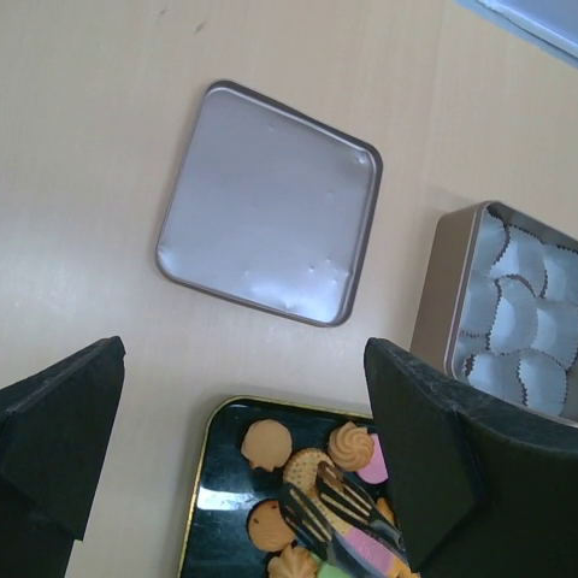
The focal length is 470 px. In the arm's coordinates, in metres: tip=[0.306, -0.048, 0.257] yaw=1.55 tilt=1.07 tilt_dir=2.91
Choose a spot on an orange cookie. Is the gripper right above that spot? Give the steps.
Orange cookie: at (265, 448)
Spot straight below the gripper: (150, 358)
Gap right in the image ≈ 0.094 m
Gap up in the image ≈ -0.075 m
Image right, in the arm's axes = (cos(yaw), sin(yaw)) = (cos(1.55), sin(1.55)) = (0.021, 1.000)
Image up, in the arm's axes = (-sin(yaw), cos(yaw)) = (-1.000, 0.021)
Move = gap right · image right + gap up · image up = 0.094 · (0.021, 1.000) + (-0.075) · (-1.000, 0.021) = (0.077, 0.092) m
Target = tip + move = (0.306, -0.048) + (0.077, 0.092) = (0.383, 0.044) m
Length of the move = √(0.077² + 0.092²) = 0.120 m
Lined up (within 0.02 m)? 0.120 ≥ 0.02, so no
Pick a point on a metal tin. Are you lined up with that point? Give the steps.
Metal tin: at (267, 223)
Spot straight below the gripper: (150, 358)
Gap right in the image ≈ 0.101 m
Gap up in the image ≈ 0.120 m
Image right, in the arm's axes = (cos(yaw), sin(yaw)) = (cos(1.55), sin(1.55)) = (0.021, 1.000)
Image up, in the arm's axes = (-sin(yaw), cos(yaw)) = (-1.000, 0.021)
Move = gap right · image right + gap up · image up = 0.101 · (0.021, 1.000) + 0.120 · (-1.000, 0.021) = (-0.118, 0.104) m
Target = tip + move = (0.306, -0.048) + (-0.118, 0.104) = (0.188, 0.056) m
Length of the move = √((-0.118)² + 0.104²) = 0.157 m
Lined up (within 0.02 m)? 0.157 ≥ 0.02, so no
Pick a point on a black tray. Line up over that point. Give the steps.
Black tray: at (217, 548)
Spot straight below the gripper: (150, 358)
Gap right in the image ≈ 0.057 m
Gap up in the image ≈ -0.156 m
Image right, in the arm's axes = (cos(yaw), sin(yaw)) = (cos(1.55), sin(1.55)) = (0.021, 1.000)
Image up, in the arm's axes = (-sin(yaw), cos(yaw)) = (-1.000, 0.021)
Move = gap right · image right + gap up · image up = 0.057 · (0.021, 1.000) + (-0.156) · (-1.000, 0.021) = (0.157, 0.054) m
Target = tip + move = (0.306, -0.048) + (0.157, 0.054) = (0.463, 0.006) m
Length of the move = √(0.157² + 0.054²) = 0.166 m
Lined up before the move (within 0.02 m)? 0.166 ≥ 0.02, so no
